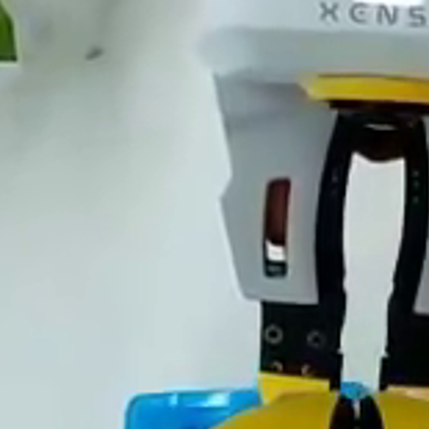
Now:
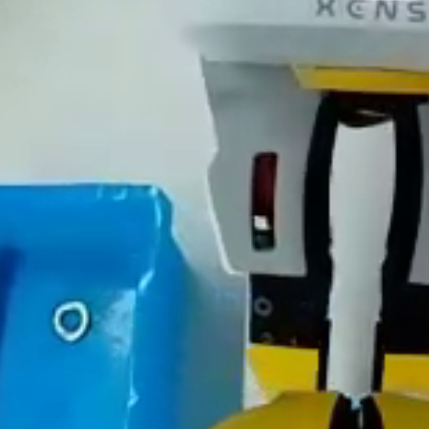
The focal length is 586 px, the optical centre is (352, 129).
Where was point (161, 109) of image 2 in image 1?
hidden
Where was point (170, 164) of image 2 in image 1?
hidden
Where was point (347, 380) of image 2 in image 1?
out of view
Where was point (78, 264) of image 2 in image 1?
out of view
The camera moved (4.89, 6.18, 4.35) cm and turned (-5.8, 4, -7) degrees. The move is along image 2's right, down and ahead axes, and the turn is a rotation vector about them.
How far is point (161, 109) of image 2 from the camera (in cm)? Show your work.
Match in image 1: hidden, so can't triangulate
Depth by eye ≈ 31.0 cm
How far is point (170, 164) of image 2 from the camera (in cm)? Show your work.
Match in image 1: hidden, so can't triangulate
Depth by eye ≈ 28.9 cm
